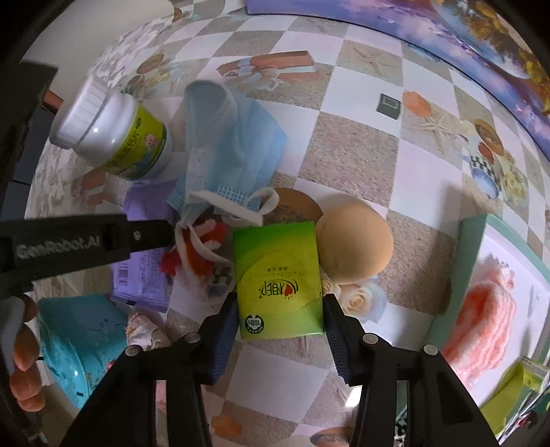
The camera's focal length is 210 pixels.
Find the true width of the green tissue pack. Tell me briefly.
It's about 4.5 cm across.
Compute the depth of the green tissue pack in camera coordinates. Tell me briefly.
10.8 cm, roughly.
